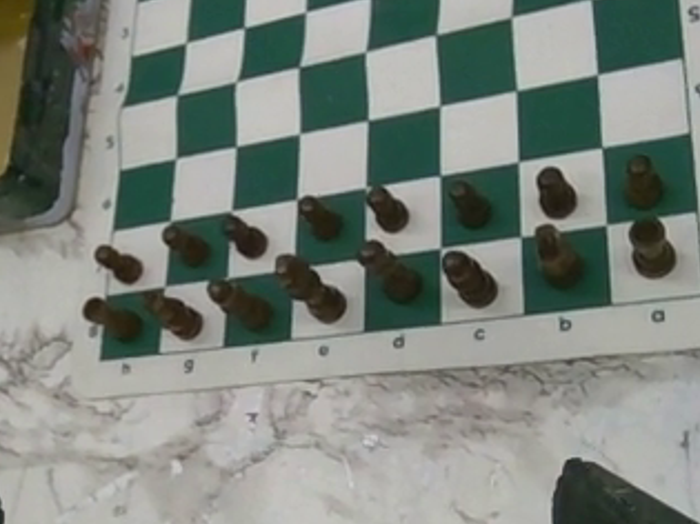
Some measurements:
range to the point at column 63, row 256 (cm) = 54
estimated 3D distance, the point at column 541, row 85 to the point at column 90, row 522 (cm) = 30
camera range to the point at column 154, row 287 (cm) = 50
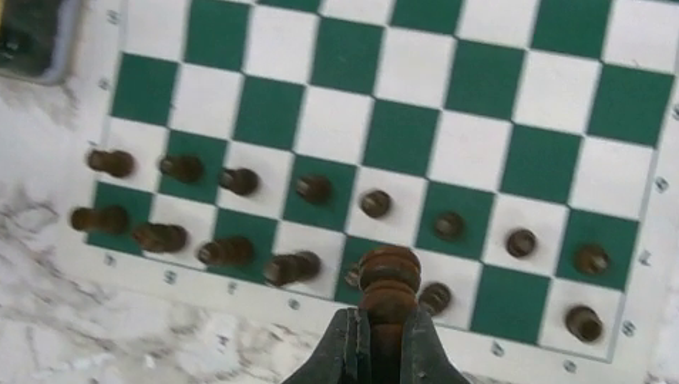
range to the point at column 551, row 282 (cm) = 30
estimated 3D distance, the point at column 241, row 91 to the point at column 417, row 162 (cm) = 11
camera range to the point at column 108, row 269 (cm) = 37
